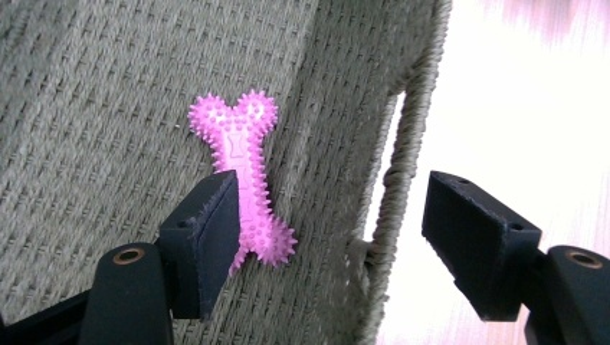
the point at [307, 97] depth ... 238mm
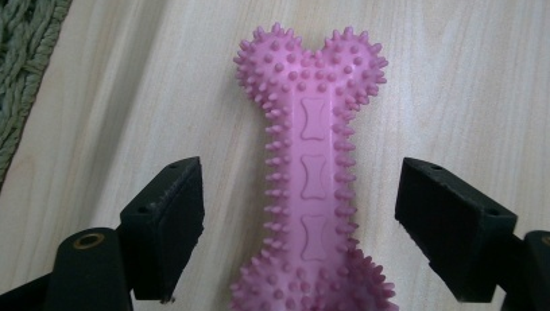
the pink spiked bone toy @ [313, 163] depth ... 101mm
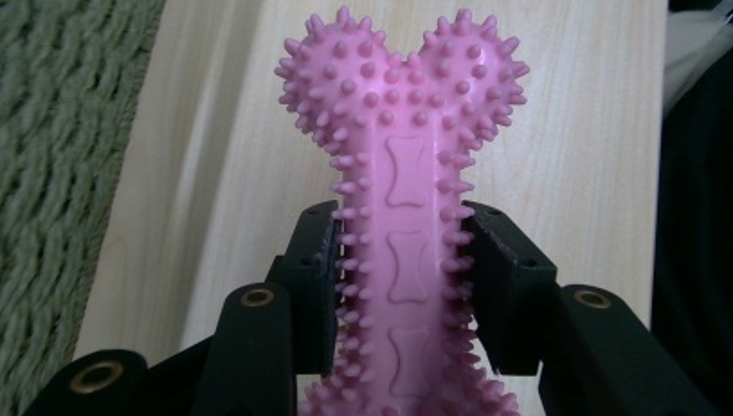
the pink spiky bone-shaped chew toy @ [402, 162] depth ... 71mm
